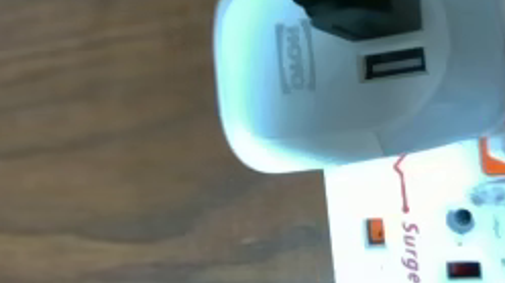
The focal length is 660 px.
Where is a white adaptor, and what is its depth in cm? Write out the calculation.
Position in the image: (337, 102)
Opposite edges: (217, 77), (504, 29)
Apparent size = sqrt((504 - 217)^2 + (77 - 29)^2) = 291 px
Actual size: about 6.7 cm
Distance from the camera = focal length * actual size / apparent size = 660 * 6.7 / 291 = 15.2 cm
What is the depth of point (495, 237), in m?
0.167
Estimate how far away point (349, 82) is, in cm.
14.5
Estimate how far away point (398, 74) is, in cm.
14.2
